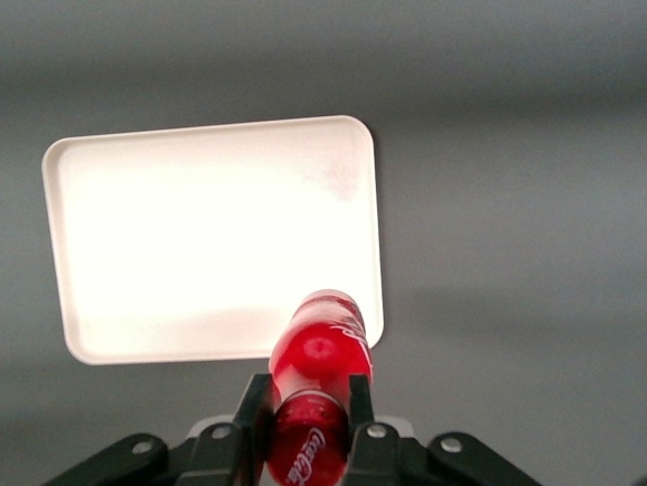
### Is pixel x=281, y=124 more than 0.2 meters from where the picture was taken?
Yes.

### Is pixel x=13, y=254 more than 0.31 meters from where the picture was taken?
Yes.

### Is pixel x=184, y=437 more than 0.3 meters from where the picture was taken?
Yes.

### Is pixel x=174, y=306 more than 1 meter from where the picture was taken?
No.

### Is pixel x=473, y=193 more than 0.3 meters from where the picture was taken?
Yes.

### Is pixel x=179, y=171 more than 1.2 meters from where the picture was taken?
No.

